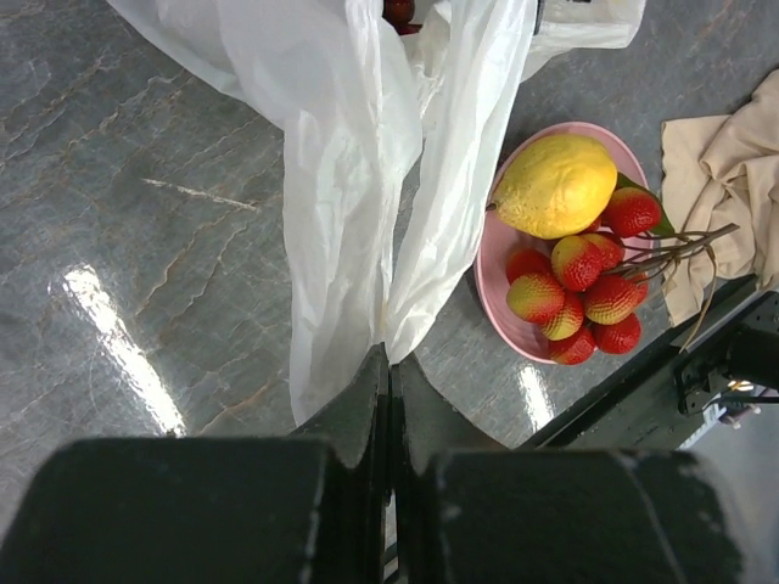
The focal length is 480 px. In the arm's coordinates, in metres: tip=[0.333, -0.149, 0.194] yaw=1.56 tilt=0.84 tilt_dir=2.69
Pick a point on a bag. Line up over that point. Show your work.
Bag: pixel (320, 66)
Where the gripper would land: (274, 286)
Offset right in the image ~ -0.013 m (measured parallel to the ground, though from here the point appears right of the landing spot)
Offset up in the image ~ 0.091 m
Image right, in the arm's axes = (cos(yaw), sin(yaw)) = (cos(1.56), sin(1.56)) = (0.011, 1.000)
Image up, in the arm's axes = (-sin(yaw), cos(yaw)) = (-1.000, 0.011)
Move = offset right * image right + offset up * image up = -0.013 * (0.011, 1.000) + 0.091 * (-1.000, 0.011) = (-0.091, -0.012) m
Goal = tip + move = (0.333, -0.149) + (-0.091, -0.012) = (0.242, -0.161) m
Length of the move = sqrt((-0.091)**2 + (-0.012)**2) = 0.092 m
Lined up already (within 0.02 m)? 0.092 >= 0.02, so no
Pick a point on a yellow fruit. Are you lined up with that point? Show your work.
Yellow fruit: pixel (558, 183)
Where the gripper would land: (274, 286)
Offset right in the image ~ 0.174 m
Offset up in the image ~ 0.068 m
Image right, in the arm's axes = (cos(yaw), sin(yaw)) = (cos(1.56), sin(1.56)) = (0.011, 1.000)
Image up, in the arm's axes = (-sin(yaw), cos(yaw)) = (-1.000, 0.011)
Move = offset right * image right + offset up * image up = 0.174 * (0.011, 1.000) + 0.068 * (-1.000, 0.011) = (-0.066, 0.175) m
Goal = tip + move = (0.333, -0.149) + (-0.066, 0.175) = (0.267, 0.026) m
Length of the move = sqrt((-0.066)**2 + 0.175**2) = 0.187 m
Lined up (within 0.02 m)? 0.187 >= 0.02, so no
